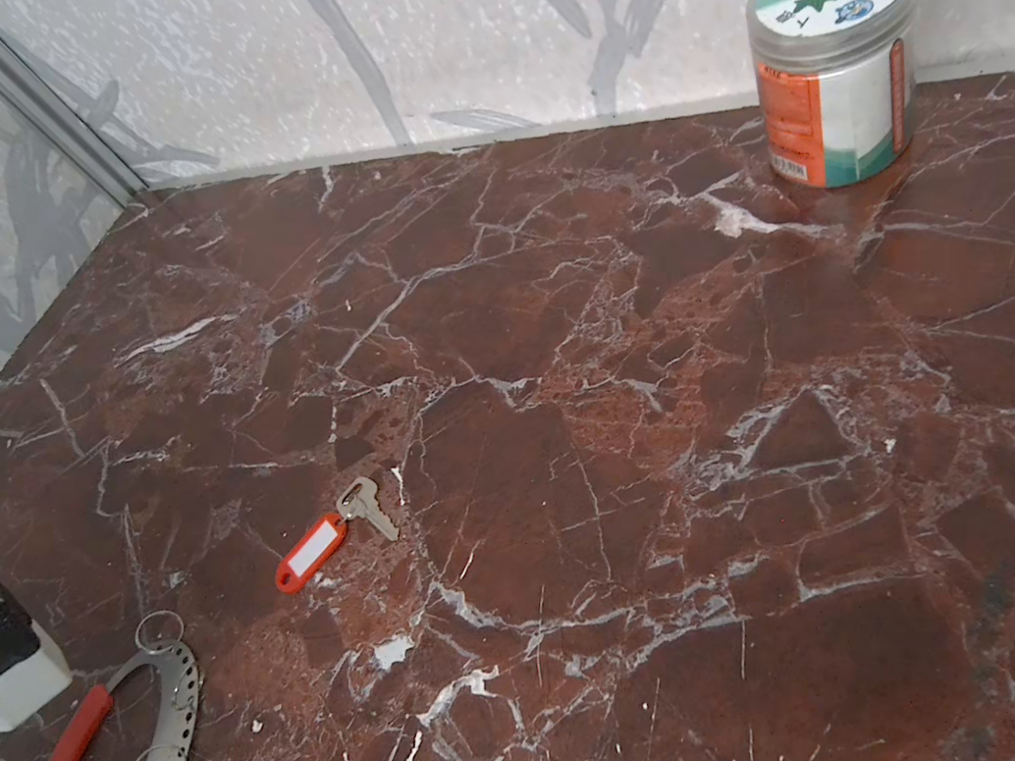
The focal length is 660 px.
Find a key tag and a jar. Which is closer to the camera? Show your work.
Key tag: at (321, 541), depth ≈ 37.4 cm
Jar: at (831, 10), depth ≈ 32.3 cm
Comparison: 32.3 < 37.4
Closer to the camera: jar
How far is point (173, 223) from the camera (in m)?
0.655
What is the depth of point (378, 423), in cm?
41.2
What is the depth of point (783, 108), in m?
0.359
